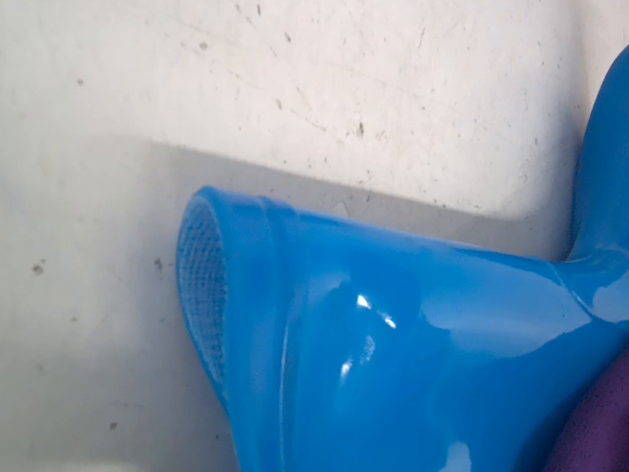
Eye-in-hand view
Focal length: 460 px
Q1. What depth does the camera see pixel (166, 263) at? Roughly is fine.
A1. Around 9 centimetres

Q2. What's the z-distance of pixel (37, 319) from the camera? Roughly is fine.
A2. Around 8 centimetres

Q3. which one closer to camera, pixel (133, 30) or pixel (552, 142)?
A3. Pixel (133, 30)

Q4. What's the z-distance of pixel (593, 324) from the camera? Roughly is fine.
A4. Around 18 centimetres

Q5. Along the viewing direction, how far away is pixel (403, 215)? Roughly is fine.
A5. Around 16 centimetres

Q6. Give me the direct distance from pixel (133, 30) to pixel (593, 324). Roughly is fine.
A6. Around 18 centimetres

